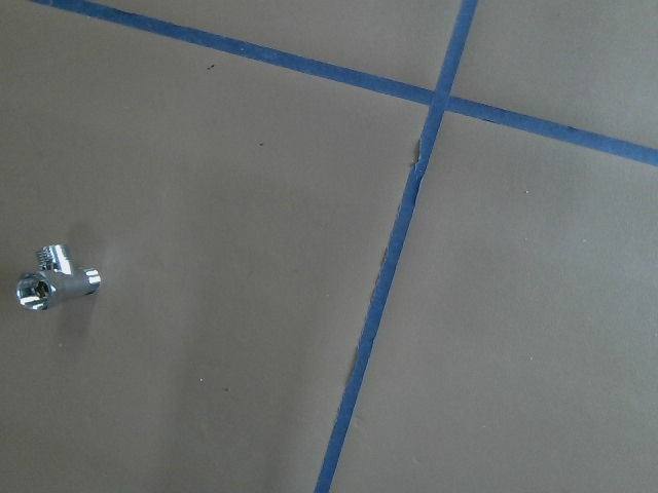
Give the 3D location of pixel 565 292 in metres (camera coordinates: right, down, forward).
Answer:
(0.157, 0.032, 0.317)

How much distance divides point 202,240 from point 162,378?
0.105 metres

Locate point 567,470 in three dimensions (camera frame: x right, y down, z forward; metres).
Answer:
(0.161, 0.154, 0.323)

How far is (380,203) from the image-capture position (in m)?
0.326

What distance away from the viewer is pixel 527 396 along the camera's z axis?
32.3 centimetres

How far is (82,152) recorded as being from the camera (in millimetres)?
345

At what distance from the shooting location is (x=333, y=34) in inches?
12.76

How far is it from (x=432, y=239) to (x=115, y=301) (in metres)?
0.232

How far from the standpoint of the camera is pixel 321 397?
0.336m

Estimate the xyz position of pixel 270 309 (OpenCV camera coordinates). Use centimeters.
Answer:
(-4.2, 4.6, 33.7)

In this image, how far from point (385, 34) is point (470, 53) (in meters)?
0.058

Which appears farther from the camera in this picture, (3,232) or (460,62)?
(3,232)

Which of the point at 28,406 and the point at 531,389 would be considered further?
the point at 28,406

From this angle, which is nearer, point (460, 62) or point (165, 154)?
point (460, 62)

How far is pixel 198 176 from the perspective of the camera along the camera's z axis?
33.7 cm

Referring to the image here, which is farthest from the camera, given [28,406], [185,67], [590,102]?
[28,406]

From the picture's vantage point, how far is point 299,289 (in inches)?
13.16

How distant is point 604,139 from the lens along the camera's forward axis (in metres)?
0.310

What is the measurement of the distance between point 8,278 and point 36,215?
53mm

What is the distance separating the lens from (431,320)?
1.072 ft

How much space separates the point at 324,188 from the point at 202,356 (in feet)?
0.492

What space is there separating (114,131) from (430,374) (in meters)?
0.282

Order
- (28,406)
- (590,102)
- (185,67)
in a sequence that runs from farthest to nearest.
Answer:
(28,406), (185,67), (590,102)
